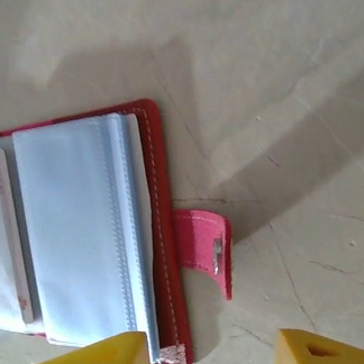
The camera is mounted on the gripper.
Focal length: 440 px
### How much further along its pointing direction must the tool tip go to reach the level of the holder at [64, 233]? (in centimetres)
9.0 cm

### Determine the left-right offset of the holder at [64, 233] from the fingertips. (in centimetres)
left 6.0 cm

